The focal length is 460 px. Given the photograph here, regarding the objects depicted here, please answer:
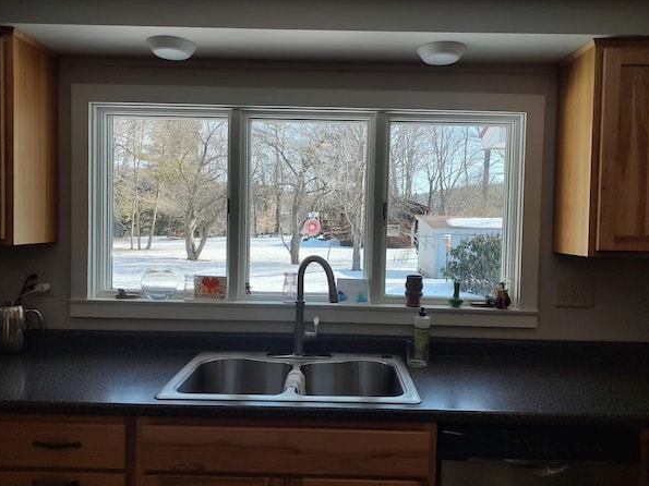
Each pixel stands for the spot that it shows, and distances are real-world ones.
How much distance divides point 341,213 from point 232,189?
1.63ft

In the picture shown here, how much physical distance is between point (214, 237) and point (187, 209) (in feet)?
0.57

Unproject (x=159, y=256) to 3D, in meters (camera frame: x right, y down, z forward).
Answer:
(-0.76, 0.06, 2.13)

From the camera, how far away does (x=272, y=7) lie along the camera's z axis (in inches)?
63.6

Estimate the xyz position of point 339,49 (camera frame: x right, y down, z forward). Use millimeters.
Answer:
(60, -757, 1796)

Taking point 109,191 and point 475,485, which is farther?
point 109,191

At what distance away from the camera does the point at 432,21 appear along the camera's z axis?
5.28 feet

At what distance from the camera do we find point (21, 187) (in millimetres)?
1729

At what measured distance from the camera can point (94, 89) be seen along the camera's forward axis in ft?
6.47

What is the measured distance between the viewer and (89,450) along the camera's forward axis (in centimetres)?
141

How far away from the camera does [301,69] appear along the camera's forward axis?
6.41 feet

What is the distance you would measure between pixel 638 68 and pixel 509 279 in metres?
0.93

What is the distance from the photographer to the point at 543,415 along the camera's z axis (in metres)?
1.36

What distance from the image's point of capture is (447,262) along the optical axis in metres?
2.09

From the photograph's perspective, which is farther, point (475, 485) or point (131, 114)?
point (131, 114)

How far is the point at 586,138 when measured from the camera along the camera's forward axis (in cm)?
166

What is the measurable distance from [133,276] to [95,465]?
909mm

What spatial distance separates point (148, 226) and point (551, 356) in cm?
187

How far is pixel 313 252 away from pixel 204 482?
104 cm

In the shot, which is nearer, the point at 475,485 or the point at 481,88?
the point at 475,485

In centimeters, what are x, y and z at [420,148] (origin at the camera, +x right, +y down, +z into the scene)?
(43, -43, 207)
